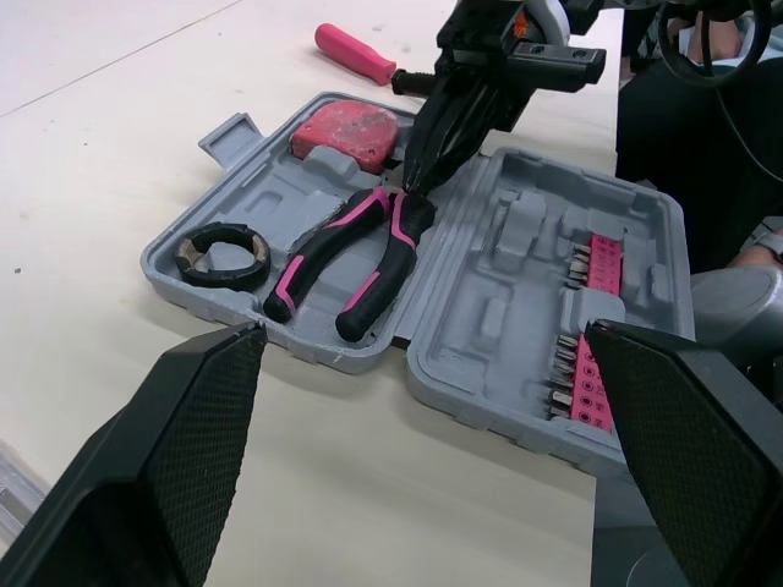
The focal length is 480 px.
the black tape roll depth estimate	8.7 inches.
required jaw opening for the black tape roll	1.7 inches.
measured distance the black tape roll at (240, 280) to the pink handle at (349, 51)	11.2 inches.
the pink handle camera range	16.4 inches.
